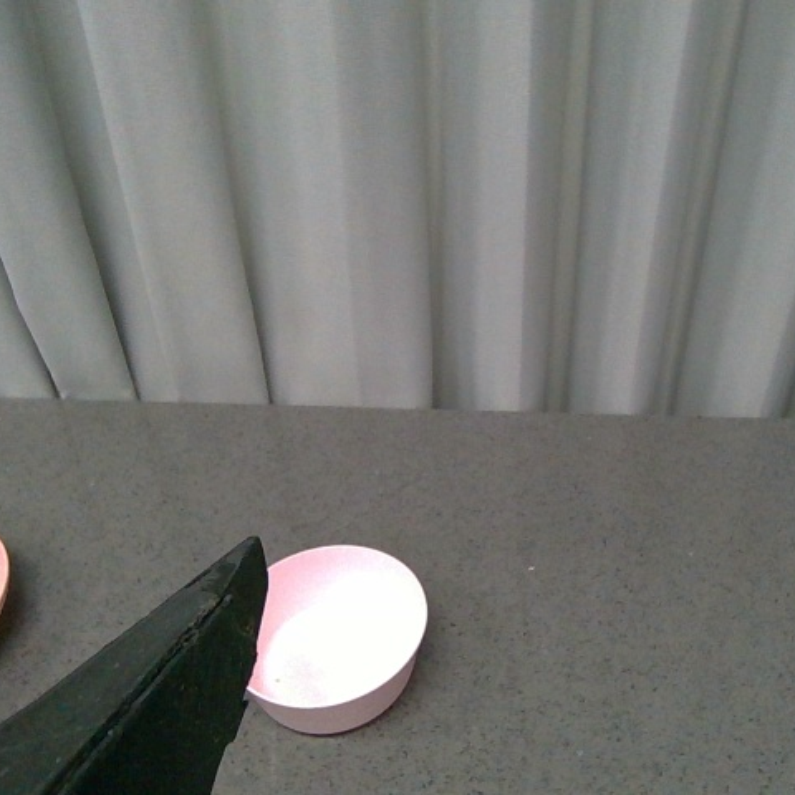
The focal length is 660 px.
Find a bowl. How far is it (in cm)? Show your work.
Position in the image: (345, 613)
Edges: (323, 734), (356, 547)
Apparent span = √((356 − 323)² + (734 − 547)²) = 190 px
Actual span ≈ 12.1 cm
Depth = focal length × actual span ÷ apparent span = 660 × 12.1 ÷ 190 = 42.0 cm
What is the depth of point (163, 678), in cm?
7.2
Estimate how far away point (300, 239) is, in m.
0.617
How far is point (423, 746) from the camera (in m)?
0.382
